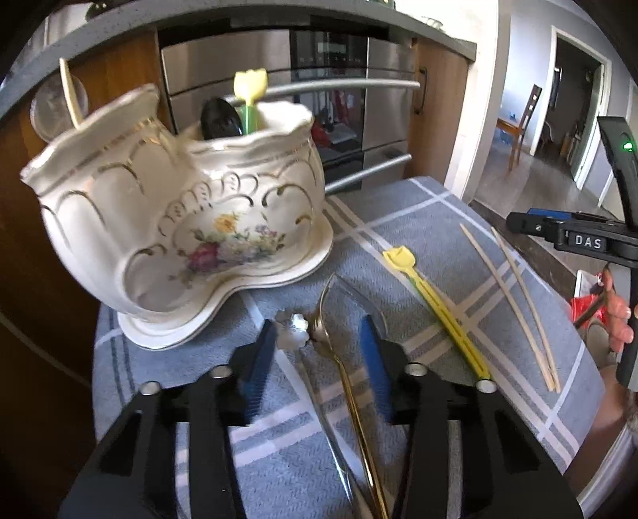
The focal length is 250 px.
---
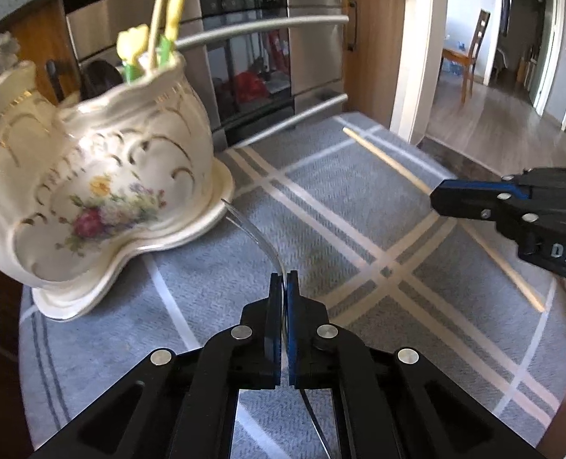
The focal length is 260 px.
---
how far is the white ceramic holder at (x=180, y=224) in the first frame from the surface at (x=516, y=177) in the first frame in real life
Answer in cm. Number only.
237.9
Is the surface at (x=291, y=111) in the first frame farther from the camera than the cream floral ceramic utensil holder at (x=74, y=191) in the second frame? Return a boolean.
True
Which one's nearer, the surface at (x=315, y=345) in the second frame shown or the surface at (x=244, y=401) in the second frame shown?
surface at (x=315, y=345) in the second frame shown
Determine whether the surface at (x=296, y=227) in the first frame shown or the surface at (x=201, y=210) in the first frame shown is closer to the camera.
surface at (x=201, y=210) in the first frame shown
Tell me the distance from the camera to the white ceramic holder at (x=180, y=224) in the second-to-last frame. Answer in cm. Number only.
10.1
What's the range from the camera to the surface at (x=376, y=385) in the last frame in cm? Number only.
5.6
